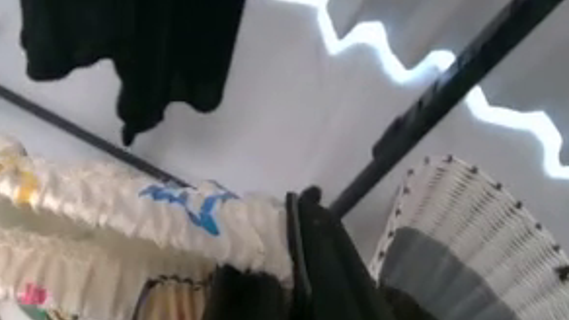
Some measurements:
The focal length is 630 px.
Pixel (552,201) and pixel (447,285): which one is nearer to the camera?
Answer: pixel (447,285)
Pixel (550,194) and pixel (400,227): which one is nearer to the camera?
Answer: pixel (400,227)
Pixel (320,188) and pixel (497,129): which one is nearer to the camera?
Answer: pixel (320,188)
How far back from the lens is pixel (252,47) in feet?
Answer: 4.4 ft
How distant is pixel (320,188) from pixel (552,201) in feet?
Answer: 1.8 ft
